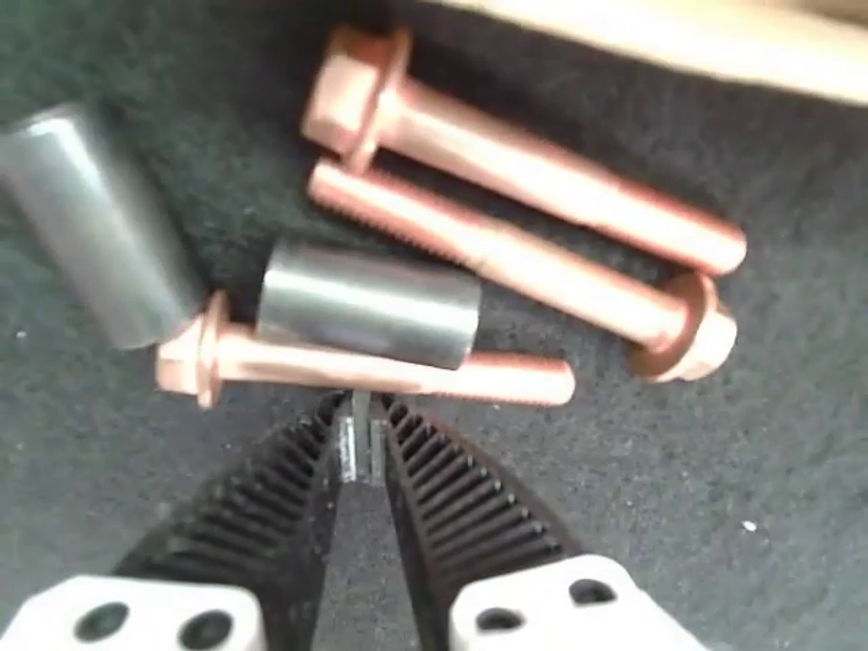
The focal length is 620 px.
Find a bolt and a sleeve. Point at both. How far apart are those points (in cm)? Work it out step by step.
Bolt: at (368, 370), depth ~ 12.0 cm
Sleeve: at (369, 305), depth ~ 11.0 cm
Offset in the image plane ~ 1.3 cm
Depth offset = 12.0 - 11.0 = 1.0 cm
Total distance = sqrt(offset in the image plane**2 + depth offset**2) = sqrt(1.3**2 + 1.0**2) = 1.6 cm
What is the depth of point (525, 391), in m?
0.130
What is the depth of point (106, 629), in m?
0.070
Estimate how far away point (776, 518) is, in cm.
16.2
